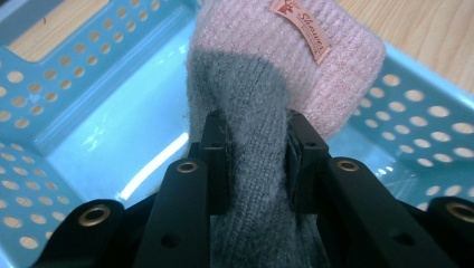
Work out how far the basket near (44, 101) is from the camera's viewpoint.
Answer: about 19.9 centimeters
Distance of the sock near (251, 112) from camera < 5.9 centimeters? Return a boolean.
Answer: false
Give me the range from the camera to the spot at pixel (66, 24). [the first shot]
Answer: about 24.8 centimeters
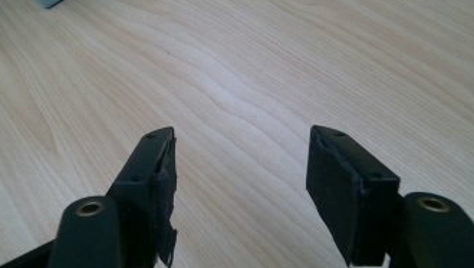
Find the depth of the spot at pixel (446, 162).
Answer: about 20.0 centimeters
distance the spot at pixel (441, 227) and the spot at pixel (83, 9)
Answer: about 31.4 centimeters
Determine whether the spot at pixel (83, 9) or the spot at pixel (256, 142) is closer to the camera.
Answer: the spot at pixel (256, 142)
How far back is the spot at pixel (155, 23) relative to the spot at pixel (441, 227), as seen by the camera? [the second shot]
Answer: about 20.2 centimeters
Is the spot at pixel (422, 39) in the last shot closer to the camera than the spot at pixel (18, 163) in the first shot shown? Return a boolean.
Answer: false
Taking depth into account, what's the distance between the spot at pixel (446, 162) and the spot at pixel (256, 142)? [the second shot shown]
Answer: about 11.6 centimeters
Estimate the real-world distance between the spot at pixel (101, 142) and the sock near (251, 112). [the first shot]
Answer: about 17.5 centimeters
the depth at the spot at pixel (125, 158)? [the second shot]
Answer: about 20.7 centimeters
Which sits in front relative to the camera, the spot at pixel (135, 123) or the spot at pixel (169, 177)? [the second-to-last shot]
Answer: the spot at pixel (169, 177)
